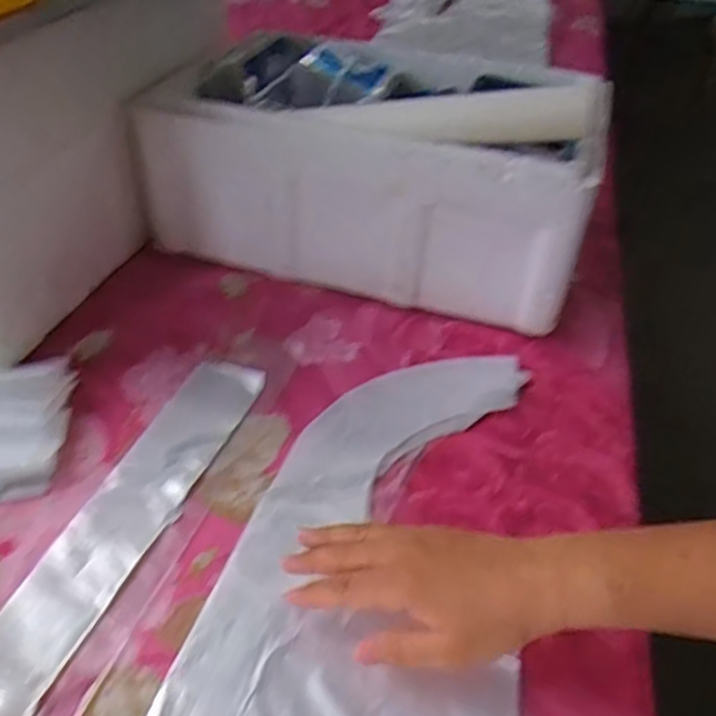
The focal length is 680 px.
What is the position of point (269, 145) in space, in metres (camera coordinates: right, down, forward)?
(-0.072, -0.172, 0.546)

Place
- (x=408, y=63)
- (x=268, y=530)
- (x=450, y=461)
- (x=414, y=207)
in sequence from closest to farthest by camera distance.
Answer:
(x=268, y=530)
(x=450, y=461)
(x=414, y=207)
(x=408, y=63)

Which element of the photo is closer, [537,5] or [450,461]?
[450,461]

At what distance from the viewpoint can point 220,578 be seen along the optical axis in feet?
1.38

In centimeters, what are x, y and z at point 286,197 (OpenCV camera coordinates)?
(-6.1, -13.7, 57.5)

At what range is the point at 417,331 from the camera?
59.5cm

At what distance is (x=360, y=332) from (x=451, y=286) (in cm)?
8.9

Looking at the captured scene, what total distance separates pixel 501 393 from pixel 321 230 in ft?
0.68

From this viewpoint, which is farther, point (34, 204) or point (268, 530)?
point (34, 204)

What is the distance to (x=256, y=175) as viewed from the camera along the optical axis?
56.6 cm

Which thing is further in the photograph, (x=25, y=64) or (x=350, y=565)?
(x=25, y=64)

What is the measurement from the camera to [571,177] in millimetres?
510

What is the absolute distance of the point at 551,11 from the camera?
1.35 m

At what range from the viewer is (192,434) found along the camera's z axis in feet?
1.65

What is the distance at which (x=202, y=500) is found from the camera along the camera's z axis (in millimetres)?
461

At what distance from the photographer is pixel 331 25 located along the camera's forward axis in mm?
1224

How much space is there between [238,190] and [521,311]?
26.5cm

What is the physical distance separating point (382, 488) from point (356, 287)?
8.46 inches

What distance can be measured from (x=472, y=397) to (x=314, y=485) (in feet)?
0.49

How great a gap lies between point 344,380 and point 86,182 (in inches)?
10.54

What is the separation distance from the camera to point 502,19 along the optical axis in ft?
4.28

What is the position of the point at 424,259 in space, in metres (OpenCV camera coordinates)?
(0.056, -0.084, 0.579)

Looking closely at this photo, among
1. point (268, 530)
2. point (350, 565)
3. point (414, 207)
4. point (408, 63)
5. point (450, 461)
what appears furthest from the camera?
point (408, 63)
